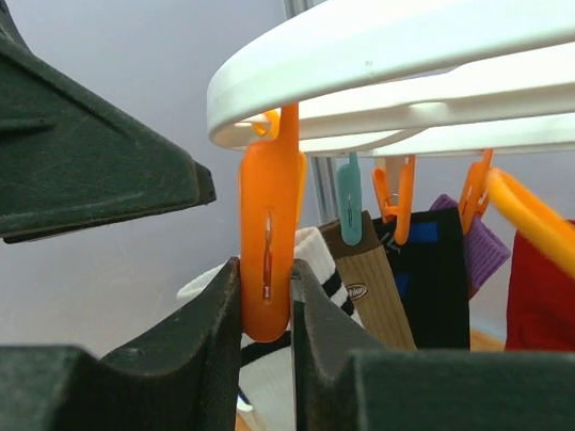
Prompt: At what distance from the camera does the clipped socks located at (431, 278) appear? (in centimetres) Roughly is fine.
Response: 35 cm.

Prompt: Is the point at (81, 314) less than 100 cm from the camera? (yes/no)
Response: Yes.

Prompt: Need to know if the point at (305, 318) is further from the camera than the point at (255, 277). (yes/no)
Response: No.

